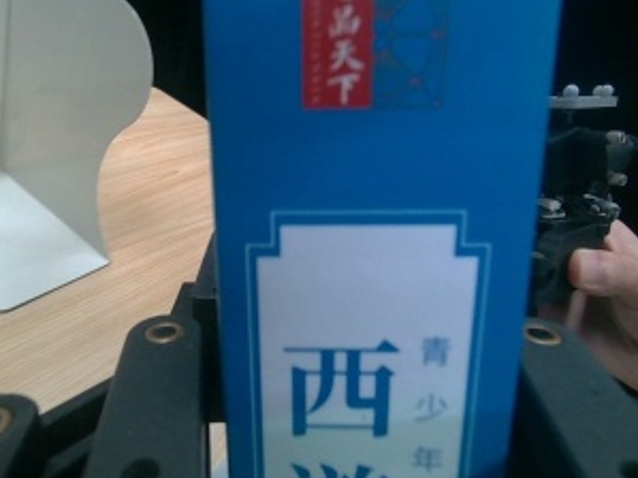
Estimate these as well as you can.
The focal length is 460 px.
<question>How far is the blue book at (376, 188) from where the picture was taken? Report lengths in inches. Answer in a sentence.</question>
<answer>It's 2.1 inches away.</answer>
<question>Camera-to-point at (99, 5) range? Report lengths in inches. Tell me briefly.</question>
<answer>Roughly 10.0 inches.</answer>
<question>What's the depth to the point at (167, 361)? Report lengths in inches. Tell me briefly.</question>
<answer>Roughly 2.8 inches from the viewpoint.</answer>
